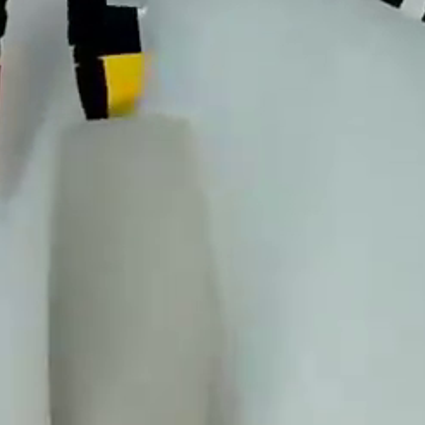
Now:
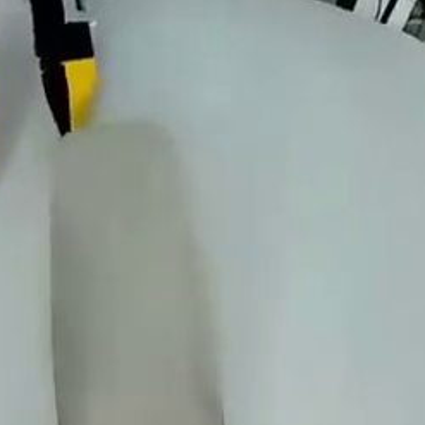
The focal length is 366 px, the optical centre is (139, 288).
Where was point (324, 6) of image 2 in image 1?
[370, 0]
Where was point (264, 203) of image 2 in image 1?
[294, 215]
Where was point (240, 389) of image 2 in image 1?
[246, 420]
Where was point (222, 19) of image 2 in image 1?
[263, 5]
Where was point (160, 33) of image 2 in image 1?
[196, 15]
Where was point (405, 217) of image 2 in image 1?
out of view
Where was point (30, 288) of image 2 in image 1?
[32, 289]
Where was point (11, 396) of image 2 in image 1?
[4, 405]
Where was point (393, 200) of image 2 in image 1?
out of view
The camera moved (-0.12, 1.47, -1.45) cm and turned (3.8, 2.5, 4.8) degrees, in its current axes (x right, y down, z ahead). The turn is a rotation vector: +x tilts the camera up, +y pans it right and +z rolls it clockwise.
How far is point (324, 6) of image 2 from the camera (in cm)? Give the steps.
Match in image 1: (370, 0)
Lens distortion: too large to triangulate
Estimated depth ≈ 28.3 cm
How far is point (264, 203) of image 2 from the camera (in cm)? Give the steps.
Match in image 1: (294, 215)
Lens distortion: too large to triangulate
Estimated depth ≈ 17.7 cm
